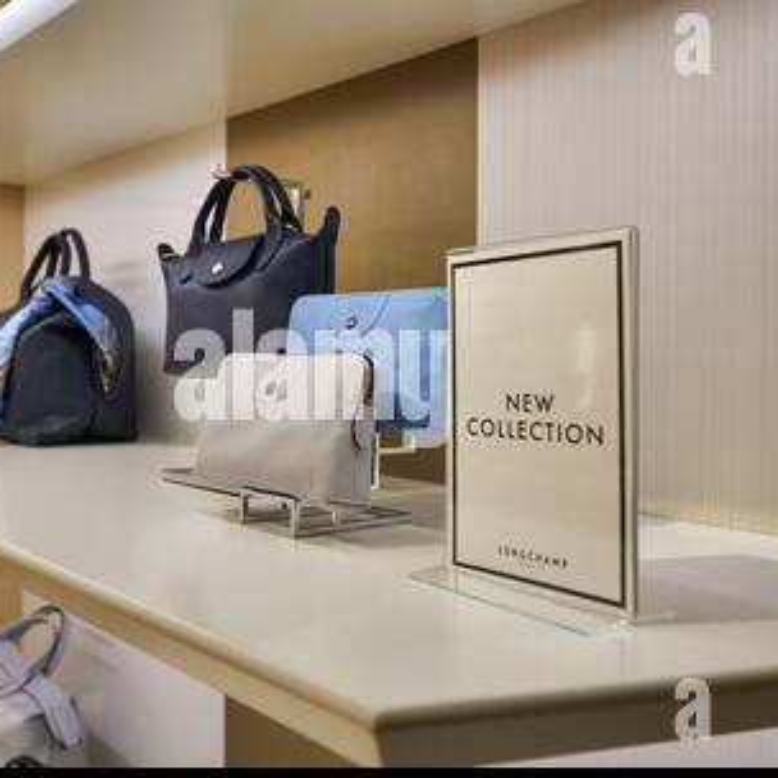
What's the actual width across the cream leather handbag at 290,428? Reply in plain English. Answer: Maybe 0.12 m.
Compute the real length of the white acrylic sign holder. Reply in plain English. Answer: My estimate is 0.23 m.
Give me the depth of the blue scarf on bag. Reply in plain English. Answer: Somewhere near 1.78 m.
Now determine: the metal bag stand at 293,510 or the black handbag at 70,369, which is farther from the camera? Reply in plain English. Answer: The black handbag sits farther back.
